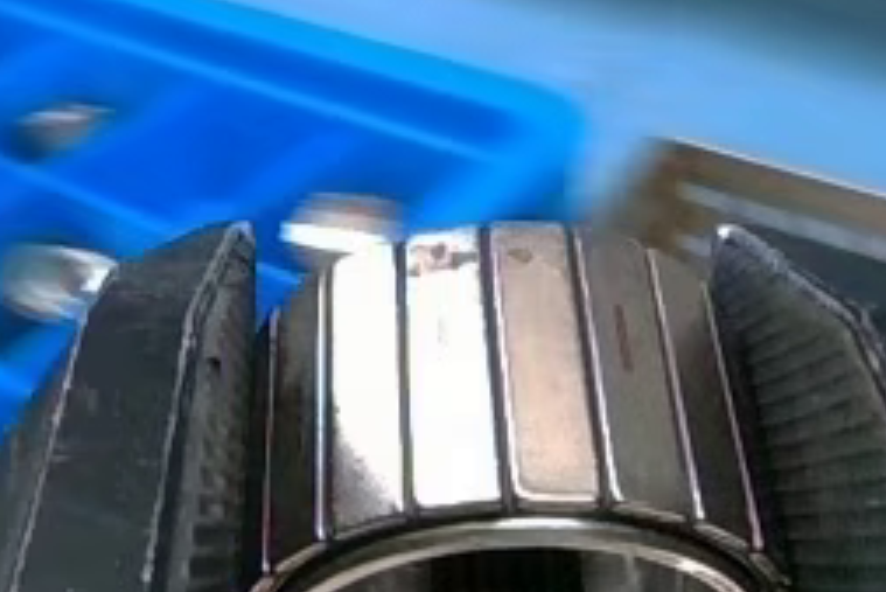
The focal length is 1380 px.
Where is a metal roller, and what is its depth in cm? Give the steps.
Pixel: (516, 555)
Edges: (264, 476), (753, 502)
Span in the image = √((753 - 264)² + (502 - 476)²) = 490 px
Actual span ≈ 2.8 cm
Distance from the camera = focal length · actual span / span in the image = 1380 · 2.8 / 490 = 7.9 cm
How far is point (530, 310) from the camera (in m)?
0.085
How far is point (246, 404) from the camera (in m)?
0.085
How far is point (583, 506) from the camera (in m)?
0.075
